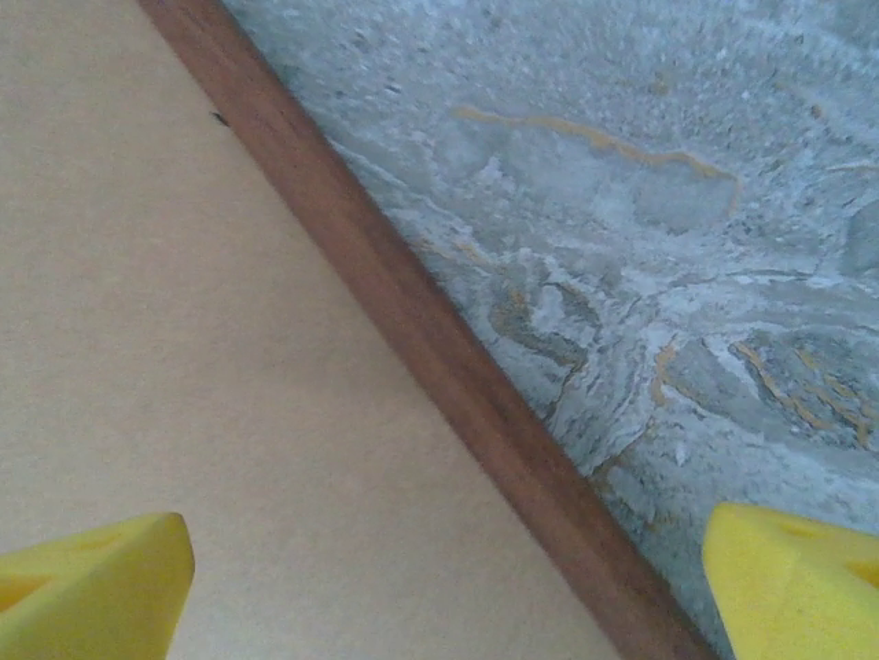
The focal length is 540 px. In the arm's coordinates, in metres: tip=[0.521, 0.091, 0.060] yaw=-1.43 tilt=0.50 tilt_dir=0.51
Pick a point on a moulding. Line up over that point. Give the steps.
Moulding: pixel (412, 310)
Where the gripper would land: (476, 478)
Offset right in the picture ≈ -0.012 m
Offset up in the picture ≈ 0.041 m
Picture right, in the arm's axes = (cos(yaw), sin(yaw)) = (cos(-1.43), sin(-1.43)) = (0.140, -0.990)
Picture up, in the arm's axes = (-sin(yaw), cos(yaw)) = (0.990, 0.140)
Move = offset right × picture right + offset up × picture up = -0.012 × (0.140, -0.990) + 0.041 × (0.990, 0.140) = (0.039, 0.018) m
Goal = tip + move = (0.521, 0.091) + (0.039, 0.018) = (0.560, 0.109) m
Distance to move = √(0.039² + 0.018²) = 0.043 m
Lined up before the move (within 0.02 m)? 0.043 ≥ 0.02, so no
